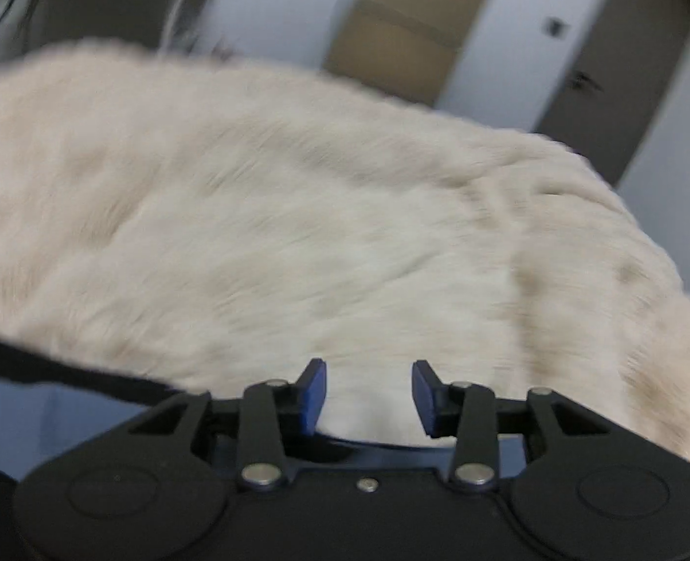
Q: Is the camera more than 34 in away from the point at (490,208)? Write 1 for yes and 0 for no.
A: 0
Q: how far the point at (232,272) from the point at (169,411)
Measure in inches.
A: 5
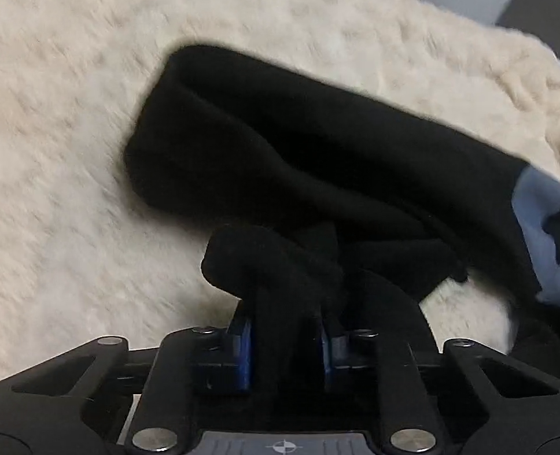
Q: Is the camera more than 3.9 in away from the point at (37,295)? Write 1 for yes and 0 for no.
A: 1
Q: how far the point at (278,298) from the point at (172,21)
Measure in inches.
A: 10
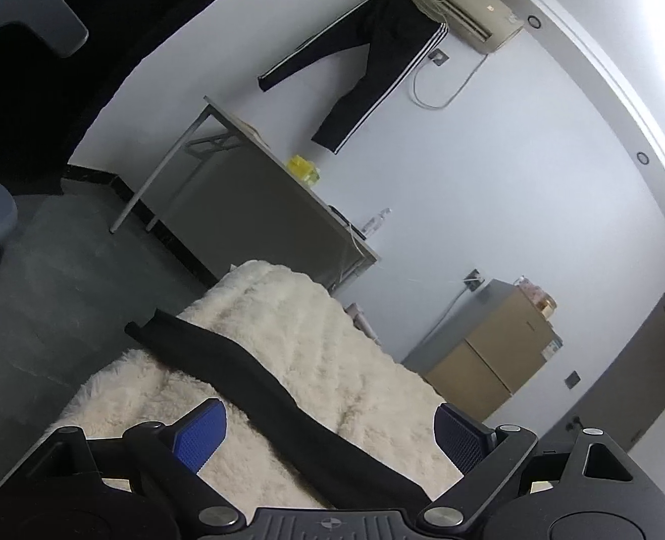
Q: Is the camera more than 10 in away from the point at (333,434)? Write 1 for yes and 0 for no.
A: 1
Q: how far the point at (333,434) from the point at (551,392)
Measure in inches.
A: 78
